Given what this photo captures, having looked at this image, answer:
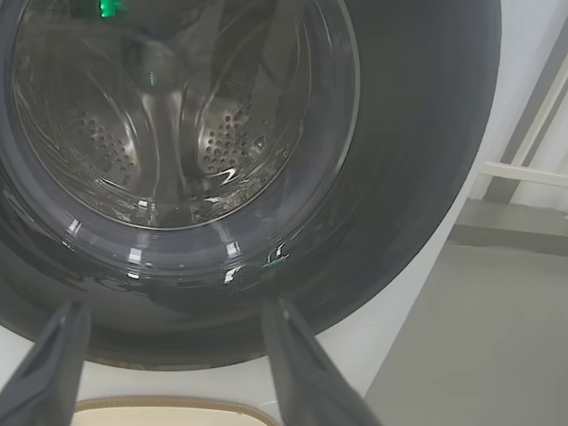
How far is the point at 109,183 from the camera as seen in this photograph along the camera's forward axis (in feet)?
1.288

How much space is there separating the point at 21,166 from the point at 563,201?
168.1 cm

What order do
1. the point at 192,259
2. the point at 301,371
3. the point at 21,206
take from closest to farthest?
the point at 301,371
the point at 21,206
the point at 192,259

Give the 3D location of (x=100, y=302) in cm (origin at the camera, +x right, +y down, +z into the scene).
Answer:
(-16.6, 8.2, 38.3)

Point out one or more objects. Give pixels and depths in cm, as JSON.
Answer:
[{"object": "steel perforated drum", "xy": [116, 129], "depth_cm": 37.4}]

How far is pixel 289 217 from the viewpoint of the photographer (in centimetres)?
43.4

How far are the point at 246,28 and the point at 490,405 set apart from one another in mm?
762

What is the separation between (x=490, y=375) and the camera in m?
0.900

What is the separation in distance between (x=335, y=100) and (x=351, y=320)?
0.246 meters

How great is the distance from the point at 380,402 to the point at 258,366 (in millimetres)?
339

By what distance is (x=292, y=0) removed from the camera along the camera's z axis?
13.39 inches

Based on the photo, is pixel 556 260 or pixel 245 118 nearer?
pixel 245 118

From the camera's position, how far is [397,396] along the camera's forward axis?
2.566ft

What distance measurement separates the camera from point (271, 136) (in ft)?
1.346

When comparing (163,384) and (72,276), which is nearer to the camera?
(72,276)

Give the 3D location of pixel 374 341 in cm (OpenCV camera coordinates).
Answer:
(10.0, 14.7, 53.6)

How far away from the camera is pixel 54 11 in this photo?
11.90 inches

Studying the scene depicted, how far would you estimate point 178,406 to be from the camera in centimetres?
49.0
